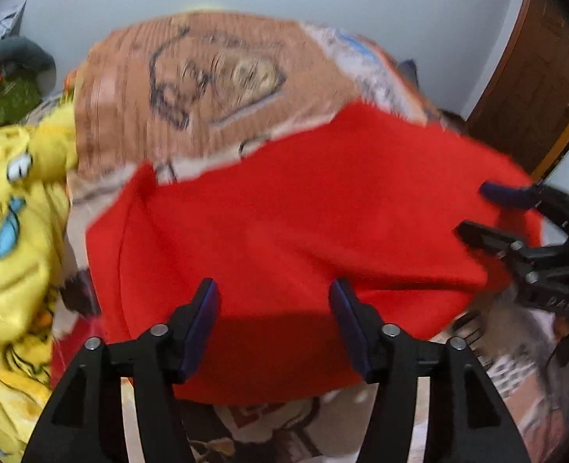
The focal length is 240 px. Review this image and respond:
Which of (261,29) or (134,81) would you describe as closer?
(134,81)

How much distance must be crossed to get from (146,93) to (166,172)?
0.360ft

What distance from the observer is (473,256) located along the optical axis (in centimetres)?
12.2

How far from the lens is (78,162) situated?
20.9 centimetres

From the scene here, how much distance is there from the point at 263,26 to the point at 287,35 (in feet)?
0.17

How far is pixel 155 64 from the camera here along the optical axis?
0.22m

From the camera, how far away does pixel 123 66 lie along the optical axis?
0.20 m

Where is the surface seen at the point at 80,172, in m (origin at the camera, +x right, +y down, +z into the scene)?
(-0.255, -0.071, 0.212)

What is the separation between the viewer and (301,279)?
0.13 meters

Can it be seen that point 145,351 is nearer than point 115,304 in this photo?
Yes

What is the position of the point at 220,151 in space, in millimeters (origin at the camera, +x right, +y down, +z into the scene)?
(-79, -99, 279)

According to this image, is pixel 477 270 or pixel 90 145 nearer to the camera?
pixel 477 270

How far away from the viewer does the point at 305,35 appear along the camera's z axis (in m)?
0.36

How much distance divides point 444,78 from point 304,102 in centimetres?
171.6

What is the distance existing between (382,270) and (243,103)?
0.924 ft

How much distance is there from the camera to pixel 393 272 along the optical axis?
0.403 feet

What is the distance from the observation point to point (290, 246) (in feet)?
0.46
